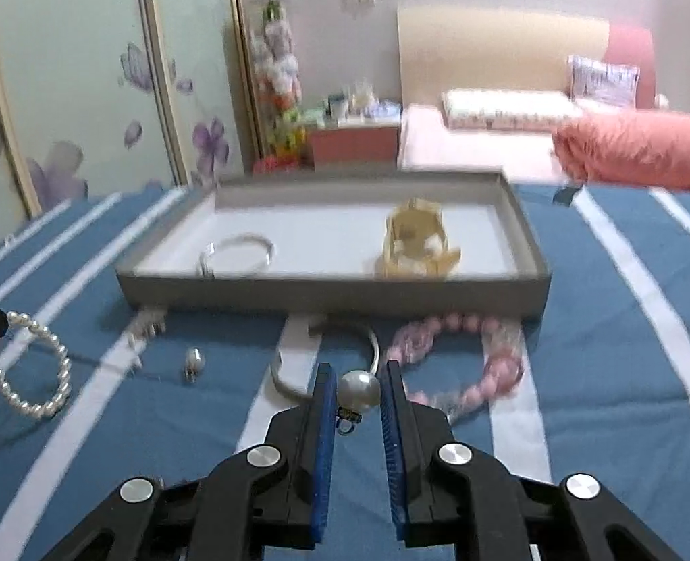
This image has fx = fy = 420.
In terms of depth, which comes first from the camera: the spot at (659, 90) or the spot at (469, 233)? The spot at (469, 233).
In terms of depth, which comes first from the camera: the spot at (385, 165) or the spot at (346, 400)? The spot at (346, 400).
In terms of depth, which comes first from the camera: the spot at (632, 126) or the spot at (194, 91)? The spot at (632, 126).
For this image, determine the depth of the spot at (108, 108). 46.4 inches.
